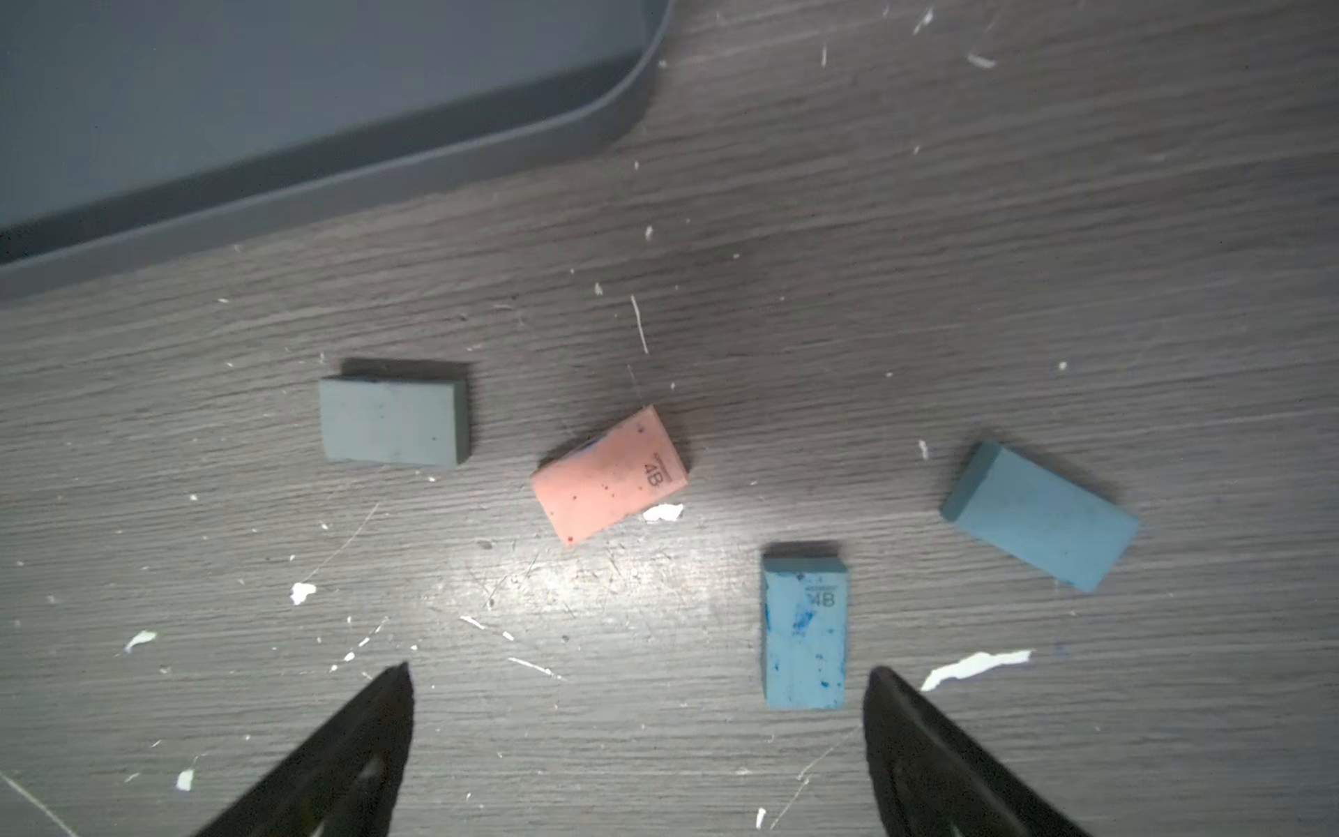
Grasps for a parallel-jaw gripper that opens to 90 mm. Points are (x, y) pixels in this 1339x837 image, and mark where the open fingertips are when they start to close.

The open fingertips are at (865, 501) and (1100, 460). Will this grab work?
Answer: No

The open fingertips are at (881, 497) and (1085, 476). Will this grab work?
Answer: No

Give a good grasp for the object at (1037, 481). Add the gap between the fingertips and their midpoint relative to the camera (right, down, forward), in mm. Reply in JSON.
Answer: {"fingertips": [[983, 581], [1080, 439]], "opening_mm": 47, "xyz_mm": [113, 26, 138]}

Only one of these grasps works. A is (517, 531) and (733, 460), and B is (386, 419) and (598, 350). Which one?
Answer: A

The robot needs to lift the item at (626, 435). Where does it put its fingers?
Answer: [[575, 402], [648, 541]]

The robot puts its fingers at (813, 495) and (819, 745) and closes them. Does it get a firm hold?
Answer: Yes

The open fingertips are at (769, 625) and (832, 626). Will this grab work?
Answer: No

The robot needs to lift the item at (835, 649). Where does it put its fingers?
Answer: [[728, 623], [875, 628]]

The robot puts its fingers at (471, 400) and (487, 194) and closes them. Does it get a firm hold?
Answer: No

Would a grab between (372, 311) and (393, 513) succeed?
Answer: Yes

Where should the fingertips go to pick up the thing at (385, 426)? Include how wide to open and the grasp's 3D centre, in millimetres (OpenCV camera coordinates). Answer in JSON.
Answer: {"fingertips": [[395, 340], [407, 490]], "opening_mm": 47, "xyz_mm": [-81, -1, 154]}

